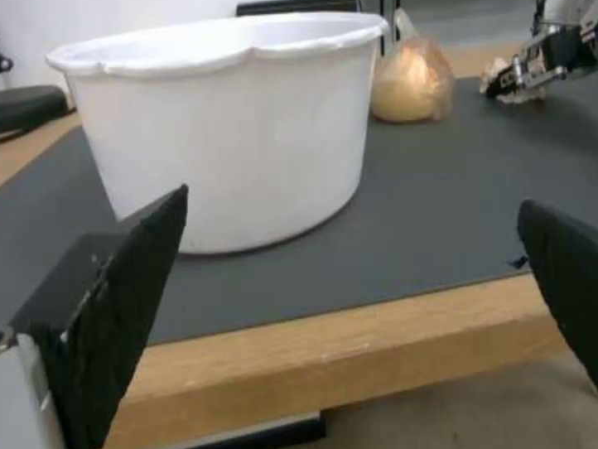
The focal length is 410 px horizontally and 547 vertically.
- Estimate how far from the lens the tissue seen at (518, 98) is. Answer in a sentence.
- It's roughly 42.6 cm from the lens.
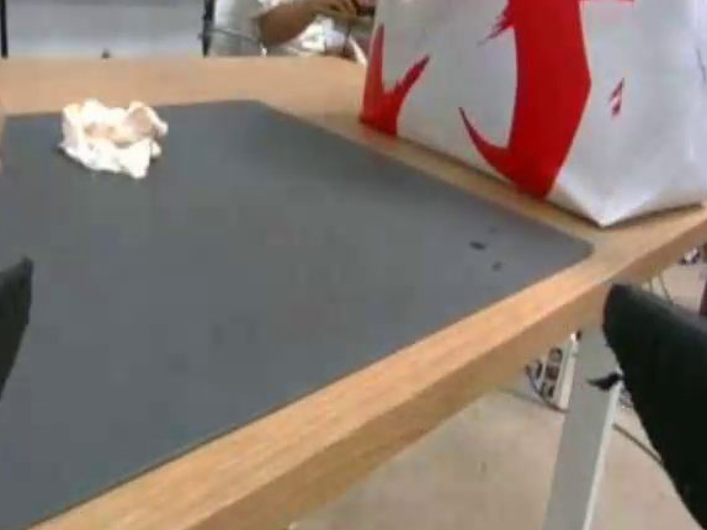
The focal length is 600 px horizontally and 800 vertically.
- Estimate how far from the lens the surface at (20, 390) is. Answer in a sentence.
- It's roughly 20.2 cm from the lens.
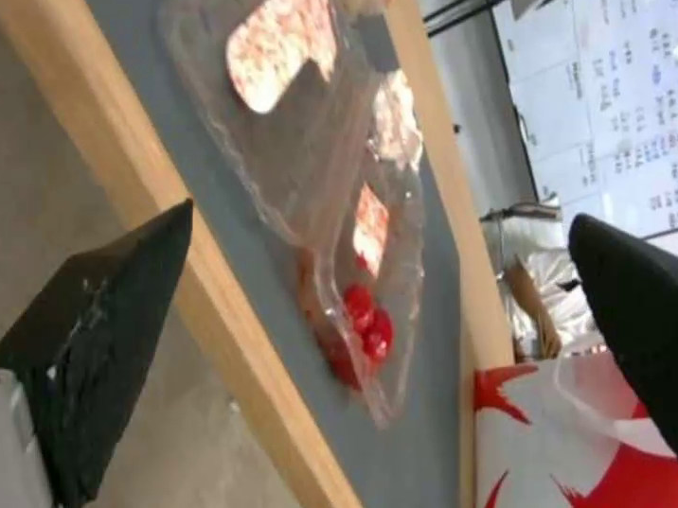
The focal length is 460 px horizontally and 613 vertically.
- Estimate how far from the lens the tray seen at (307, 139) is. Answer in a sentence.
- It's roughly 27.7 cm from the lens.
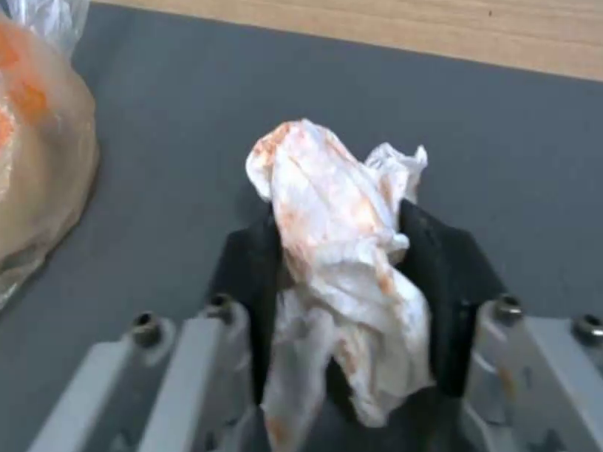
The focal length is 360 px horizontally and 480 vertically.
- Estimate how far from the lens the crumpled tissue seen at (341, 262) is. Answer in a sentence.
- It's roughly 9.4 cm from the lens.
